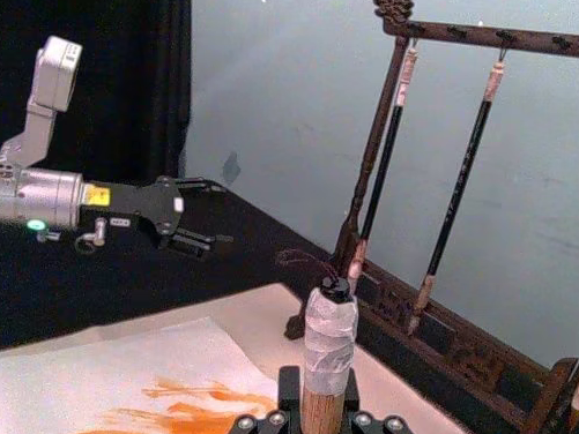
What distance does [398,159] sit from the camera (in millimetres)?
631

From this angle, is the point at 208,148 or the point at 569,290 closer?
the point at 569,290

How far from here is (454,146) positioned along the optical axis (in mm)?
562

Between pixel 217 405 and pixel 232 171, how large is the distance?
0.618m

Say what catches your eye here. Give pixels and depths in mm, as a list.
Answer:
- paper (78,396): 384 mm
- brush (325,380): 121 mm

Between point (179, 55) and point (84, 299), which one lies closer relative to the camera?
point (84, 299)

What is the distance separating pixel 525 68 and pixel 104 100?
828mm

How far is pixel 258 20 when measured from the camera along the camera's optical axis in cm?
83.2

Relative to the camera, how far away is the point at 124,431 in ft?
1.178

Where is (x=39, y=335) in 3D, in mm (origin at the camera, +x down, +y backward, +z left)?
(119, -453, 251)

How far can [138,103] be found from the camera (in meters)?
1.034

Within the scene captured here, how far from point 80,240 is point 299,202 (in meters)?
0.426

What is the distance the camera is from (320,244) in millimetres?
770

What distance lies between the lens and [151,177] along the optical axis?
107.9 cm

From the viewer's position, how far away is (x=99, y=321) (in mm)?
486

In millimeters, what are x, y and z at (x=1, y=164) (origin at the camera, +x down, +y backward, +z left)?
(-46, -396, 249)

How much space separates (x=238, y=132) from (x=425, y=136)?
439 mm

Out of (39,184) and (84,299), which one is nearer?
(39,184)
